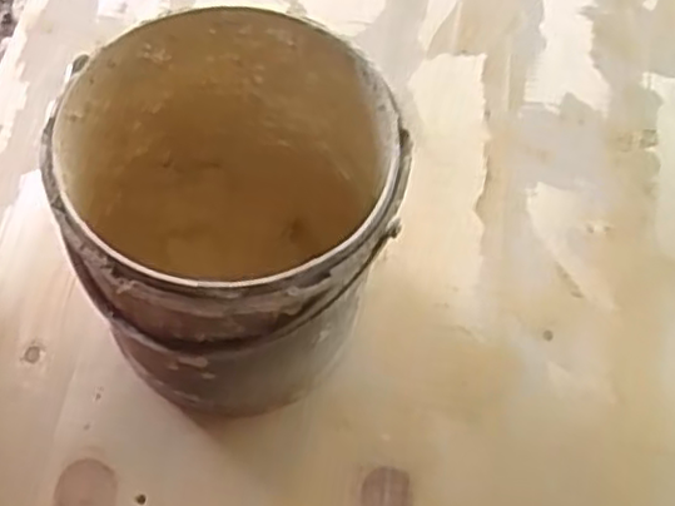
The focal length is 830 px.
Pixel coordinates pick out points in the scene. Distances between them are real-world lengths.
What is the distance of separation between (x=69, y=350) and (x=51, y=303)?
3.6cm

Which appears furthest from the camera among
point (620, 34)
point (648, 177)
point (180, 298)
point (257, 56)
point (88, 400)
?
point (620, 34)

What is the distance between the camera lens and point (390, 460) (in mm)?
535

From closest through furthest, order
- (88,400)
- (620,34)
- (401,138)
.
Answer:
(401,138), (88,400), (620,34)

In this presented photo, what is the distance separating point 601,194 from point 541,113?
0.268ft

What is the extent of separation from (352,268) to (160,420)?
0.208 meters

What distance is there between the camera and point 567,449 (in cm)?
54.6

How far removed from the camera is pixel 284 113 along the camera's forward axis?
1.730ft

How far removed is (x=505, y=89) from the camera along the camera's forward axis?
0.681m

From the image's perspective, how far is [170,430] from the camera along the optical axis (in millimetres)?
527

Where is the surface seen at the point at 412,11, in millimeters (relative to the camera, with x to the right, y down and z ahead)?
(63, -205, 704)

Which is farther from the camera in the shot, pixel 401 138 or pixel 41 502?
pixel 41 502

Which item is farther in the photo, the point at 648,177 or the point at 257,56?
the point at 648,177

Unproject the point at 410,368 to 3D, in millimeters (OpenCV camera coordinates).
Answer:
(46, 75, 561)

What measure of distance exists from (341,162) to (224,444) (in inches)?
7.67

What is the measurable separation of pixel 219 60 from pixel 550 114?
0.307 m

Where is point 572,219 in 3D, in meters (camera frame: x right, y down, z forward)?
(0.169, -0.025, 0.632)

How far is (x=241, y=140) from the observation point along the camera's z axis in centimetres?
56.5

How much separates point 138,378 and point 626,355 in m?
0.324

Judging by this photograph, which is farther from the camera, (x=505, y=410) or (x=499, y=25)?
(x=499, y=25)

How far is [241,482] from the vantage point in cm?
52.3

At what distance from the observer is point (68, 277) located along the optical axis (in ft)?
1.830

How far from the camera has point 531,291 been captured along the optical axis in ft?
1.961
